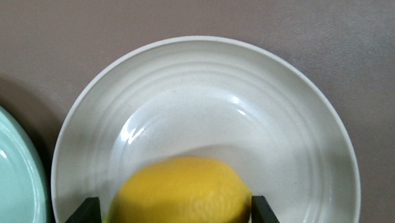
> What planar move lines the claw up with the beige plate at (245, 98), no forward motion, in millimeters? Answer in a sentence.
The alignment correction needed for the beige plate at (245, 98) in the tool frame is 45 millimetres right and 63 millimetres up.
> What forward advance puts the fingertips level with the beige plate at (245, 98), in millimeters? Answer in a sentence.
Along the gripper's pointing direction, the beige plate at (245, 98) lies ahead of the fingertips by 13 millimetres.
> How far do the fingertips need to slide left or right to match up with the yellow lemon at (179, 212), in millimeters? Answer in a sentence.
The arm's lateral step to align the jaws with the yellow lemon at (179, 212) is 3 millimetres right.
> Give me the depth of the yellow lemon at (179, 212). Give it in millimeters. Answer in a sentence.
The distance between the lens and the yellow lemon at (179, 212) is 130 millimetres.
